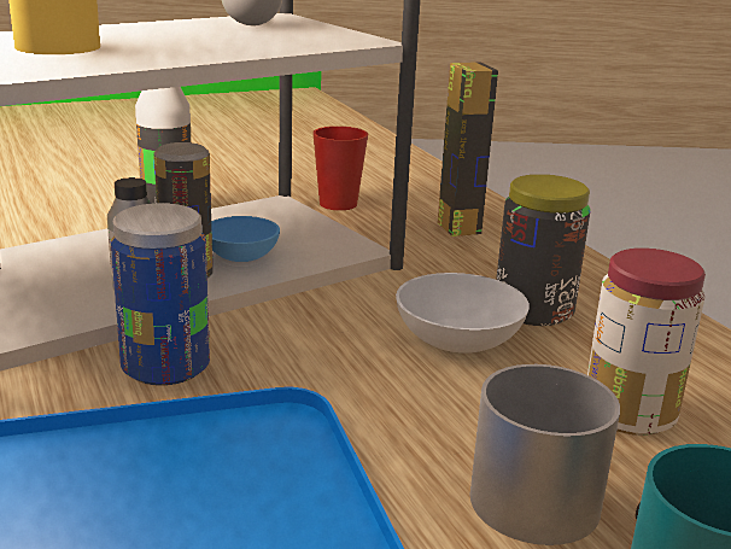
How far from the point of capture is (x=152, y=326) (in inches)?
29.32

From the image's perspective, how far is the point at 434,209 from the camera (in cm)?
120.8

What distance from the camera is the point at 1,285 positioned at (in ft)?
2.960

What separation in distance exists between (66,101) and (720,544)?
4.764 ft

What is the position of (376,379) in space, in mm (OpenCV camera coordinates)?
(10, 91, 799)

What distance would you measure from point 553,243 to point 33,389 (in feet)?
1.576

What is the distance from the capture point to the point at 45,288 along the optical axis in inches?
35.39

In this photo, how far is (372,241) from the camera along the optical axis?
3.441 feet

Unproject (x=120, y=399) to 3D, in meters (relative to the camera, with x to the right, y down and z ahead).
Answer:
(-0.201, 0.103, 0.750)

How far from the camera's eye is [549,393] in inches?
26.14

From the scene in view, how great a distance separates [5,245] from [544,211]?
1.972 ft

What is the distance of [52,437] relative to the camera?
692 mm

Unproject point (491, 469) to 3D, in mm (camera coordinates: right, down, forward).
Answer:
(84, 130, 611)

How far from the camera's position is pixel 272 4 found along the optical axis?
0.971 m

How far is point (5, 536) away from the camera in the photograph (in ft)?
1.931

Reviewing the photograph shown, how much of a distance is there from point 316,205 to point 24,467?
619 millimetres
